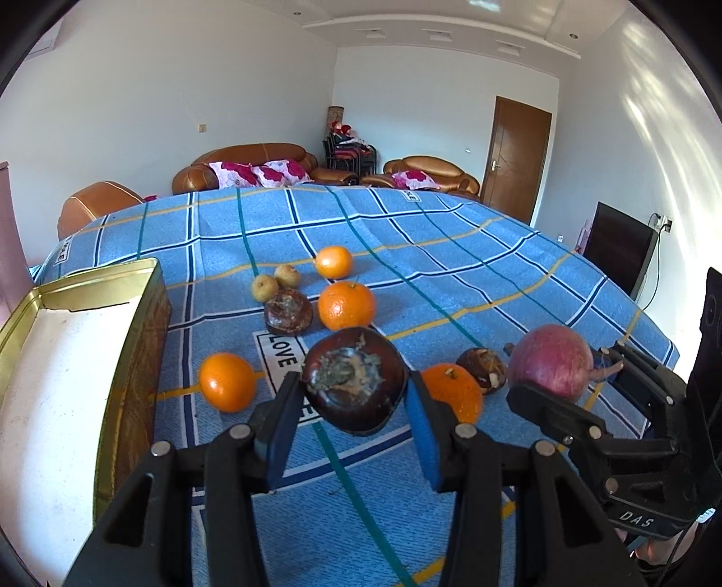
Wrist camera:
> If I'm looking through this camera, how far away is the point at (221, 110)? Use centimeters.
Around 212.2 centimeters.
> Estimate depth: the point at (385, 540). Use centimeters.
Approximately 9.8 centimeters.
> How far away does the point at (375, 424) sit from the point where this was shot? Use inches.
Roughly 4.1 inches.
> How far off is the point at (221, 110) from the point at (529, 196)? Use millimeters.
Around 4290 millimeters, point to point.
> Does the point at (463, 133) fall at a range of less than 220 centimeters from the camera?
No
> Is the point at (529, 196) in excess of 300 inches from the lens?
No
